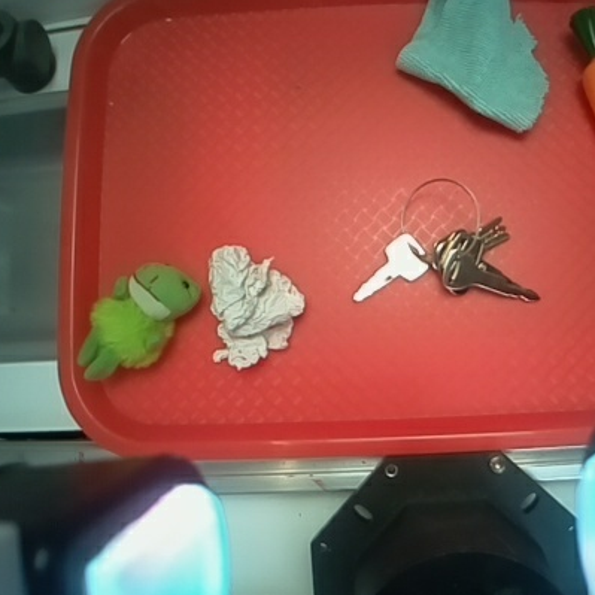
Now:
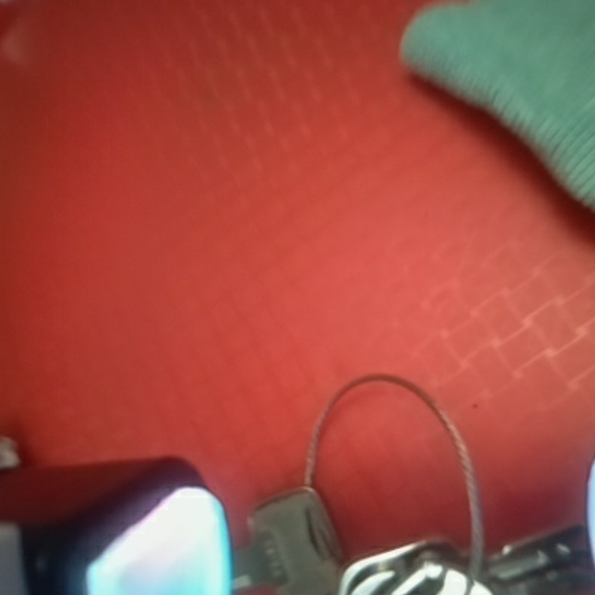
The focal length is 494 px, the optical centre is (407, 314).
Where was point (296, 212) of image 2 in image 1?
[364, 135]
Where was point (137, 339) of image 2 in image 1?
[303, 202]
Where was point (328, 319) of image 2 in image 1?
[392, 174]
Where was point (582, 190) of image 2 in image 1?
[479, 110]
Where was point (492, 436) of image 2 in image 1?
[465, 200]
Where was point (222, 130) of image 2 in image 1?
[313, 103]
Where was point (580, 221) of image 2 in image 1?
[477, 121]
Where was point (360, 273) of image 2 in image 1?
[400, 155]
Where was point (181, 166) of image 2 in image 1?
[296, 122]
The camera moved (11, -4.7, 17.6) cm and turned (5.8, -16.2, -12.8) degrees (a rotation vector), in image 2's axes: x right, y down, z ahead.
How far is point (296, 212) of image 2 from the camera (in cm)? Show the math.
In image 1: (364, 135)
Lens distortion: small
Corrected for the turn = (364, 135) rotated by (-5.8, 16.2, 12.8) degrees = (539, 196)
Disparity in x = 539 - 296 = 243 px
Pixels from centre = 539 - 407 = 132 px
Depth = (focal length · move right - pixels from centre · move ahead) / disparity = (494 · 11 - 132 · 17.6) / 243 = (5434 - 2323.2) / 243 = 3110.8 / 243 = 12.8 cm
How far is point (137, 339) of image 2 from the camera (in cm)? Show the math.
In image 1: (303, 202)
Lens distortion: small
Corrected for the turn = (303, 202) rotated by (-5.8, 16.2, 12.8) degrees = (465, 250)
Disparity in x = 465 - 137 = 328 px
Pixels from centre = 465 - 407 = 58 px
Depth = (focal length · move right - pixels from centre · move ahead) / disparity = (494 · 11 - 58 · 17.6) / 328 = (5434 - 1020.8) / 328 = 4413.2 / 328 = 13.5 cm
